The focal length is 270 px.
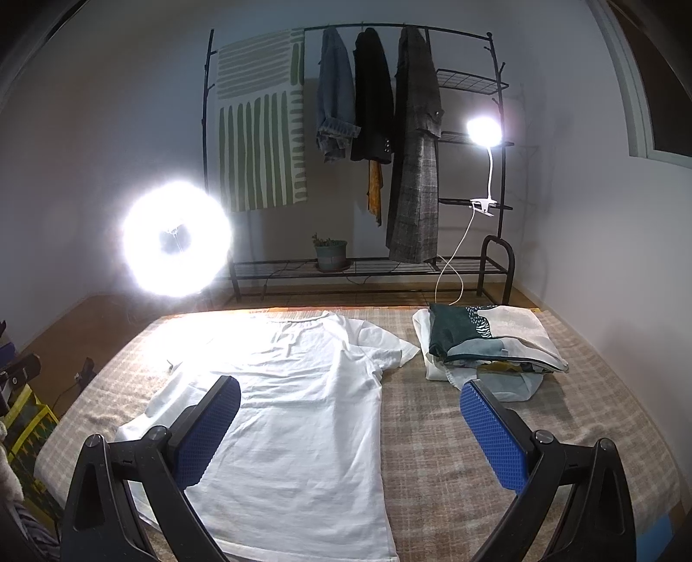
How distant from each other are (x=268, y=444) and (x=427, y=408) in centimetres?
23.9

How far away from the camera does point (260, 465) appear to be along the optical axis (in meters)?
0.286

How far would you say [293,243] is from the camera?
1.608 meters

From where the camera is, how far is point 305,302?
1439mm

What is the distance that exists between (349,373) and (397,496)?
23.7 centimetres

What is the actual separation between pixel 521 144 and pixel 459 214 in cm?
69.1

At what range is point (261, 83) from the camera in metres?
0.862

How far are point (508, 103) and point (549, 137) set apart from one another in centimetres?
38.8

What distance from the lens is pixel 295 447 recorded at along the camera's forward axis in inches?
12.44

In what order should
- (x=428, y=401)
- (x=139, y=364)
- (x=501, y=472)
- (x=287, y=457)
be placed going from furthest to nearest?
(x=139, y=364) → (x=428, y=401) → (x=287, y=457) → (x=501, y=472)

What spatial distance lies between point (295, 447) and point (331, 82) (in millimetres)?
1045

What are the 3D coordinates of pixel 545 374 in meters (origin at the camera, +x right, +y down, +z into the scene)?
(0.366, 0.141, 0.380)

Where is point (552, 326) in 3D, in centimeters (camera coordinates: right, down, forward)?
(52.6, 7.2, 53.9)

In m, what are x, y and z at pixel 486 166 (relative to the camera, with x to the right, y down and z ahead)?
(0.837, -0.802, 1.317)

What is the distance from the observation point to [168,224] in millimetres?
567

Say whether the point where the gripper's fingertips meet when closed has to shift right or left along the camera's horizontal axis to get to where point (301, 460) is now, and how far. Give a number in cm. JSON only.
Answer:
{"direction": "left", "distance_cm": 6.2}

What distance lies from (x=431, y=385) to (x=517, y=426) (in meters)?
0.371

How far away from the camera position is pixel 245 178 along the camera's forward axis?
1.066 meters

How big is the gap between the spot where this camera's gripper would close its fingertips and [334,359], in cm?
36.9

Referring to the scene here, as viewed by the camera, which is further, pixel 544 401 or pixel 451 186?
pixel 451 186

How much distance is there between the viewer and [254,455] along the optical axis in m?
0.300

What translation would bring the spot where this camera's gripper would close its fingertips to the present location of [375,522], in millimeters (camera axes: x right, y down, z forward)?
(29, 207, 83)

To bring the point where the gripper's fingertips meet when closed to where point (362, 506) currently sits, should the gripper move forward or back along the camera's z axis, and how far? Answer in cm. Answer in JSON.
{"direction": "forward", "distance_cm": 10.4}

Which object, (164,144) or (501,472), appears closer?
(501,472)

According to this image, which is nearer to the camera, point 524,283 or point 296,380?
point 296,380

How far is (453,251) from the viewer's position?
1.601 meters

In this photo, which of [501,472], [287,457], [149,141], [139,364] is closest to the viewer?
[501,472]
